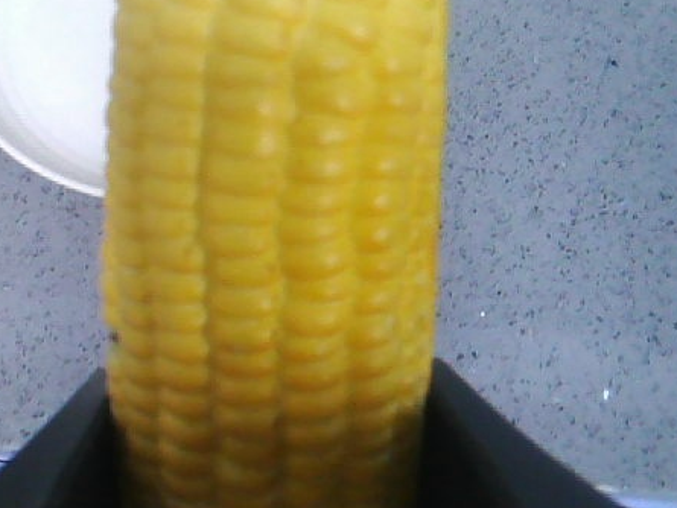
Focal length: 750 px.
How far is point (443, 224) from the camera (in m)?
0.327
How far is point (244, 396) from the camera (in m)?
0.090
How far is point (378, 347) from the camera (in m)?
0.092
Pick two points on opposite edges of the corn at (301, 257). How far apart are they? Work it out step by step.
Real size ≈ 4.3 cm
Edges: (104, 249), (435, 263)
Size in pixels = sqrt((435 - 104)^2 + (263 - 249)^2) = 331 px
